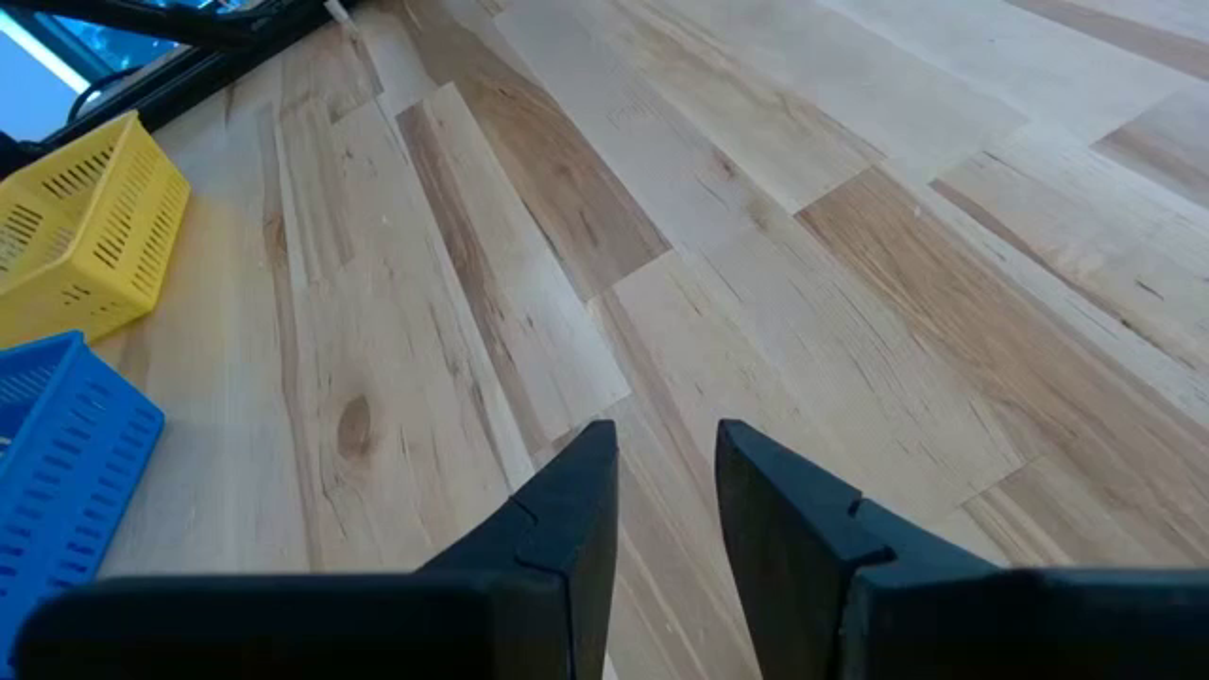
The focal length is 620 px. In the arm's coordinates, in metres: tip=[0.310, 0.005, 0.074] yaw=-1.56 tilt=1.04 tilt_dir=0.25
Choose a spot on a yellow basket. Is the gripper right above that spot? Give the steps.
Yellow basket: pixel (95, 201)
Spot straight below the gripper: (765, 575)
Gap right in the picture: about -0.340 m
Gap up in the picture: about 0.222 m
Picture right, in the arm's axes = (cos(yaw), sin(yaw)) = (cos(-1.56), sin(-1.56)) = (0.011, -1.000)
Picture up, in the arm's axes = (-sin(yaw), cos(yaw)) = (1.000, 0.011)
Move = gap right * picture right + gap up * picture up = -0.340 * (0.011, -1.000) + 0.222 * (1.000, 0.011) = (0.218, 0.342) m
Goal = tip + move = (0.310, 0.005) + (0.218, 0.342) = (0.528, 0.347) m
Length of the move = sqrt(0.218^2 + 0.342^2) = 0.406 m
Lined up (within 0.02 m)? 0.406 >= 0.02, so no
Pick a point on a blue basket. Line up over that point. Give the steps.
Blue basket: pixel (82, 425)
Spot straight below the gripper: (765, 575)
Gap right in the picture: about -0.275 m
Gap up in the picture: about 0.076 m
Picture right, in the arm's axes = (cos(yaw), sin(yaw)) = (cos(-1.56), sin(-1.56)) = (0.011, -1.000)
Picture up, in the arm's axes = (-sin(yaw), cos(yaw)) = (1.000, 0.011)
Move = gap right * picture right + gap up * picture up = -0.275 * (0.011, -1.000) + 0.076 * (1.000, 0.011) = (0.073, 0.276) m
Goal = tip + move = (0.310, 0.005) + (0.073, 0.276) = (0.383, 0.281) m
Length of the move = sqrt(0.073^2 + 0.276^2) = 0.285 m
Already lined up (within 0.02 m)? 0.285 >= 0.02, so no
